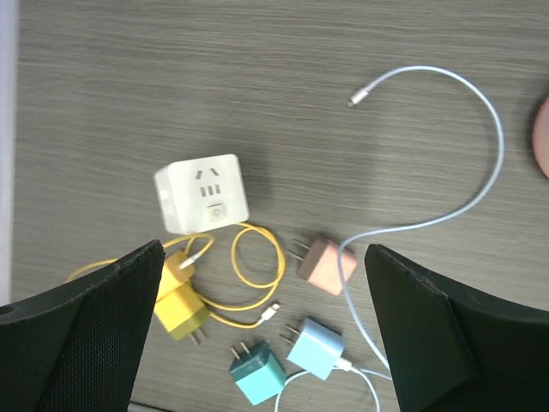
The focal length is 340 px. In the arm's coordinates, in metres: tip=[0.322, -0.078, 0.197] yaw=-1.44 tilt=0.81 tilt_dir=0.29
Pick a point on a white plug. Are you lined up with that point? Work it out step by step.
White plug: at (201, 192)
Spot straight below the gripper: (299, 212)
Offset right in the image ≈ -0.074 m
Offset up in the image ≈ 0.021 m
Image right, in the arm's axes = (cos(yaw), sin(yaw)) = (cos(-1.44), sin(-1.44)) = (0.130, -0.991)
Image up, in the arm's axes = (-sin(yaw), cos(yaw)) = (0.991, 0.130)
Move = offset right × image right + offset up × image up = -0.074 × (0.130, -0.991) + 0.021 × (0.991, 0.130) = (0.011, 0.076) m
New position = tip + move = (0.322, -0.078) + (0.011, 0.076) = (0.333, -0.002) m
Length of the move = √(0.011² + 0.076²) = 0.077 m
Lined up (within 0.02 m)? 0.077 ≥ 0.02, so no
